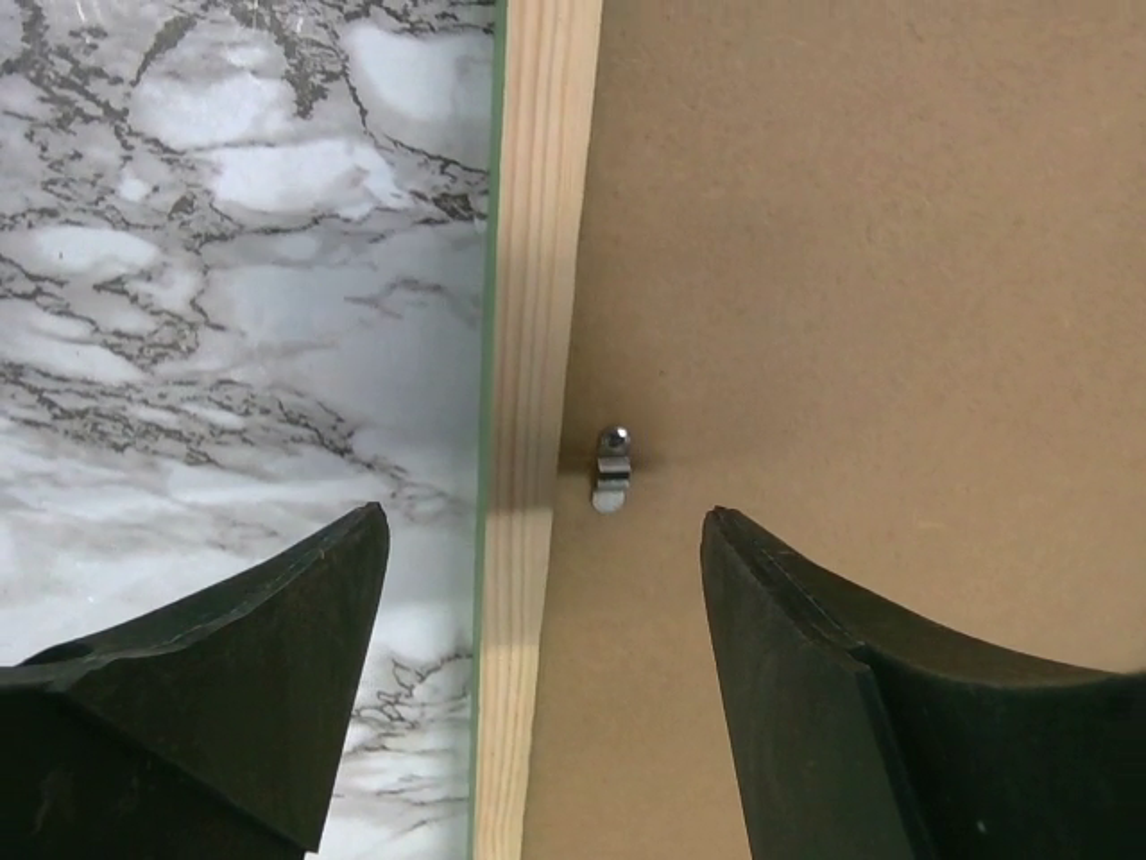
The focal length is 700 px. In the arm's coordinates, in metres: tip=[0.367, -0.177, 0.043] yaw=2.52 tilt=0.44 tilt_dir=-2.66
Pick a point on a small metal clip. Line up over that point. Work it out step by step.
Small metal clip: pixel (611, 468)
Going straight down, the gripper lands at: (540, 501)
Gap right in the picture ≈ 0.019 m
Gap up in the picture ≈ 0.001 m
Picture right, in the arm's axes = (cos(yaw), sin(yaw)) = (cos(2.52), sin(2.52)) = (-0.813, 0.582)
Picture up, in the arm's axes = (-sin(yaw), cos(yaw)) = (-0.582, -0.813)
Move = gap right × picture right + gap up × picture up = 0.019 × (-0.813, 0.582) + 0.001 × (-0.582, -0.813) = (-0.016, 0.010) m
Target = tip + move = (0.367, -0.177) + (-0.016, 0.010) = (0.351, -0.167) m
Distance to move = √((-0.016)² + 0.010²) = 0.019 m
Already lined up (within 0.02 m)? 0.019 < 0.02, so yes
